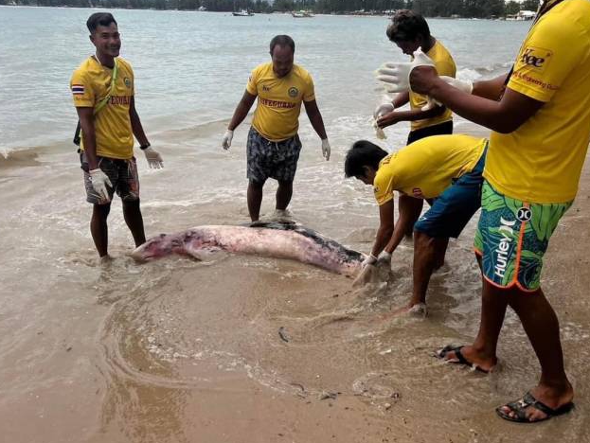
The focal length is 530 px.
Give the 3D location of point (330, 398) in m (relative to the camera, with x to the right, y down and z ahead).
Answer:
(0.18, 0.90, 2.63)

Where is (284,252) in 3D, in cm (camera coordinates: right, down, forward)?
(-9, 27, 465)

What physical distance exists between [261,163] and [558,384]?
3.74 meters

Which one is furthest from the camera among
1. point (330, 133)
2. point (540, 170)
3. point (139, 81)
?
point (139, 81)

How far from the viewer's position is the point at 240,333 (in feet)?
11.0

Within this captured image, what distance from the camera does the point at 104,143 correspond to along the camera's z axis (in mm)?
4397

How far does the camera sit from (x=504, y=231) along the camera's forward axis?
222 cm

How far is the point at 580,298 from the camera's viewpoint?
3.55 metres

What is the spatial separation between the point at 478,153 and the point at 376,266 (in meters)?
1.08

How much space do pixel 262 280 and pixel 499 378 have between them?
204cm

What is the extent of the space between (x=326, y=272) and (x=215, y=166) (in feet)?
15.9

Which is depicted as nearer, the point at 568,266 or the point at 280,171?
the point at 568,266

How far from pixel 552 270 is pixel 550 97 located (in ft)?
8.09

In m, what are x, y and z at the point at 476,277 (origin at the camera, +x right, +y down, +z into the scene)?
(1.43, 0.44, 4.12)

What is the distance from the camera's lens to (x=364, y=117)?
12.7 metres

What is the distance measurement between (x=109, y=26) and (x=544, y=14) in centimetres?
336

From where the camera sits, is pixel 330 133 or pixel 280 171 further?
pixel 330 133

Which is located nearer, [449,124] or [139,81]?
[449,124]

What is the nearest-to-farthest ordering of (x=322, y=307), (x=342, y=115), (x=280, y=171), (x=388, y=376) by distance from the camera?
(x=388, y=376)
(x=322, y=307)
(x=280, y=171)
(x=342, y=115)

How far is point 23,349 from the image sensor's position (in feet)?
10.9

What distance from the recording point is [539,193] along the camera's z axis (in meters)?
2.10

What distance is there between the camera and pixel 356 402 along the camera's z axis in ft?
8.52

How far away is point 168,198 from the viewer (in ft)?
23.3
